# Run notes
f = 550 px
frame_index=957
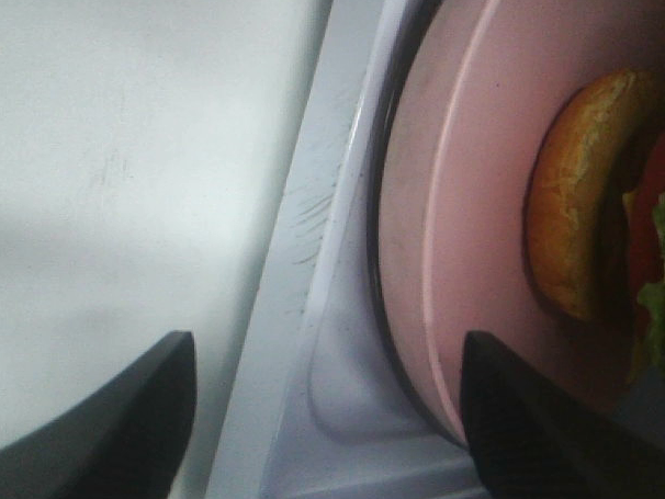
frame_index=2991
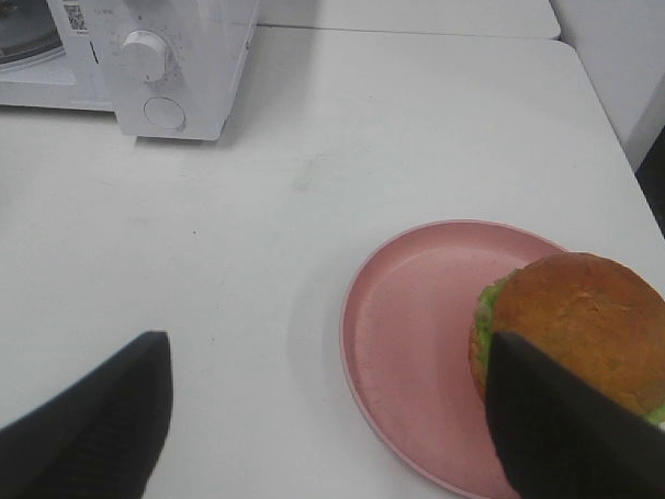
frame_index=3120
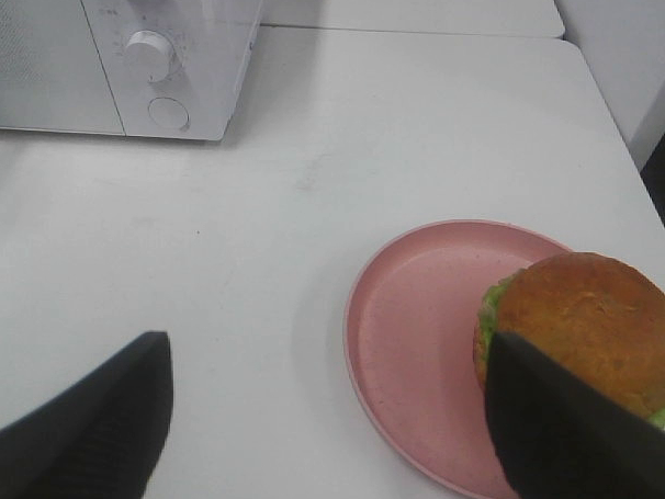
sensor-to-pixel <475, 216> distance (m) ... 0.484
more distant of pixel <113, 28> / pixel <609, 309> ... pixel <113, 28>
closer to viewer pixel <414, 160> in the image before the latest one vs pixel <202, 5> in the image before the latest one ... pixel <202, 5> in the image before the latest one
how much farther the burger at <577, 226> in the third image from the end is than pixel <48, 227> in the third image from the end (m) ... 0.038
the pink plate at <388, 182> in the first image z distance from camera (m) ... 0.150
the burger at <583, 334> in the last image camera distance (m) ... 0.276
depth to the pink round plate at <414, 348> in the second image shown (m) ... 0.392
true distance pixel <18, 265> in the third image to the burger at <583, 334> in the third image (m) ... 0.411
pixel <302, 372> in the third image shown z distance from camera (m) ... 0.386
